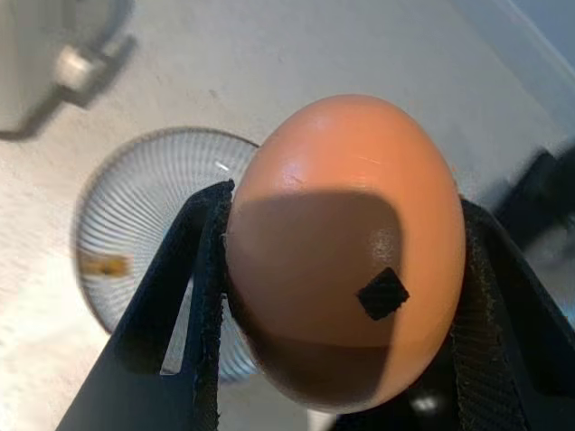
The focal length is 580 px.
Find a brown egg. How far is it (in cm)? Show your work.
Position in the image: (344, 229)
Edges: (227, 266), (464, 241)
Size in pixels = sqrt((464 - 227)^2 + (266 - 241)^2) = 238 px
Physical size ≈ 4.5 cm
Depth = focal length * physical size / size in pixels = 580 * 4.5 / 238 = 11.0 cm
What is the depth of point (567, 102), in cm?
61.7
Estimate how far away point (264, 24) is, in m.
0.499
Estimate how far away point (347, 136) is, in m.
0.106
